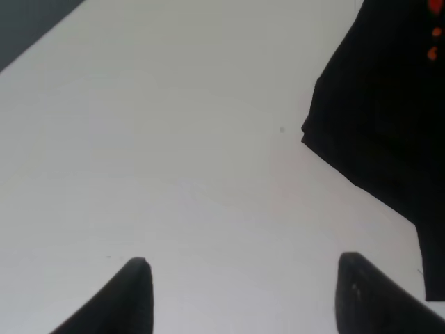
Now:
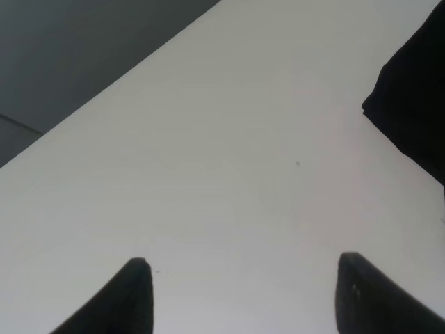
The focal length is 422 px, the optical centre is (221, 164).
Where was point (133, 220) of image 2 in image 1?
[84, 201]
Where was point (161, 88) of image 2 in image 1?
[112, 37]
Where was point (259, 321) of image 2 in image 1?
[236, 318]
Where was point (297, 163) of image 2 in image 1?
[280, 129]
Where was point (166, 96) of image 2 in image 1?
[118, 46]
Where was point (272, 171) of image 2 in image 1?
[249, 140]
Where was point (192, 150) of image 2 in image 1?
[152, 115]
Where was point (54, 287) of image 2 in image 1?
out of view
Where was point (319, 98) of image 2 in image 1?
[307, 47]
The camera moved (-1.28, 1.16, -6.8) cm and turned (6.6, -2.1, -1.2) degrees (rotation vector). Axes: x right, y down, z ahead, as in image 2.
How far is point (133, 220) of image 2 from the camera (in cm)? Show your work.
In image 1: (84, 201)
Lens distortion: small
Corrected for the turn = (84, 201) rotated by (-6.6, 2.1, 1.2) degrees = (98, 247)
Shift in x = 98 − 133 = -35 px
Pixels from centre = 98 − 221 = -123 px
Depth = (focal length × move right − pixels from centre × move ahead) ÷ shift = (422 × (-1.28) − (-123) × (-6.8)) ÷ (-35) = (-540.16 − 836.4) ÷ (-35) = -1376.56 ÷ (-35) = 39.3 cm
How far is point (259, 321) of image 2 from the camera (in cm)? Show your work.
In image 1: (236, 318)
Lens distortion: small
Corrected for the turn = (236, 318) rotated by (-6.6, 2.1, 1.2) degrees = (249, 377)
Shift in y = 377 − 321 = 56 px
Pixels from centre = 377 − 164 = 213 px
Depth = (focal length × move down − pixels from centre × move ahead) ÷ shift = (422 × 1.16 − 213 × (-6.8)) ÷ 56 = (489.52 − (-1448.4)) ÷ 56 = 1937.92 ÷ 56 = 34.6 cm
